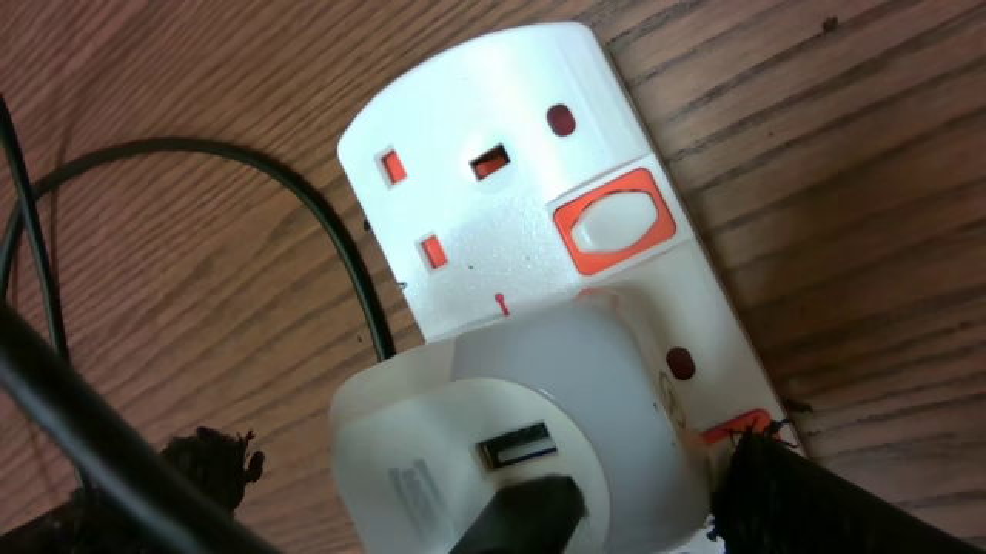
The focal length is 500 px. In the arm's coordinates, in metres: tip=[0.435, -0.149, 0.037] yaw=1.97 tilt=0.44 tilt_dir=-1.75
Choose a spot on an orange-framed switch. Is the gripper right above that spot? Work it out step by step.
Orange-framed switch: at (612, 220)
Going straight down, the gripper lands at: (487, 458)
Error right in the picture ≈ 0.017 m
Error up in the picture ≈ 0.044 m
Picture right, in the arm's axes = (cos(yaw), sin(yaw)) = (cos(1.97), sin(1.97)) = (-0.389, 0.921)
Picture up, in the arm's axes = (-sin(yaw), cos(yaw)) = (-0.921, -0.389)
Move = error right × picture right + error up × picture up = 0.017 × (-0.389, 0.921) + 0.044 × (-0.921, -0.389) = (-0.047, -0.001) m
Target = tip + move = (0.435, -0.149) + (-0.047, -0.001) = (0.388, -0.150) m
Length of the move = √((-0.047)² + (-0.001)²) = 0.047 m
Lined up (within 0.02 m)? 0.047 ≥ 0.02, so no
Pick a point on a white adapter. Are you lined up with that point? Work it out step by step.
White adapter: at (509, 416)
Going straight down, the gripper lands at: (487, 458)
Error right in the picture ≈ 0.009 m
Error up in the picture ≈ 0.016 m
Picture right, in the arm's axes = (cos(yaw), sin(yaw)) = (cos(1.97), sin(1.97)) = (-0.389, 0.921)
Picture up, in the arm's axes = (-sin(yaw), cos(yaw)) = (-0.921, -0.389)
Move = error right × picture right + error up × picture up = 0.009 × (-0.389, 0.921) + 0.016 × (-0.921, -0.389) = (-0.018, 0.002) m
Target = tip + move = (0.435, -0.149) + (-0.018, 0.002) = (0.417, -0.147) m
Length of the move = √((-0.018)² + 0.002²) = 0.018 m
Lined up (within 0.02 m)? 0.018 < 0.02, so yes
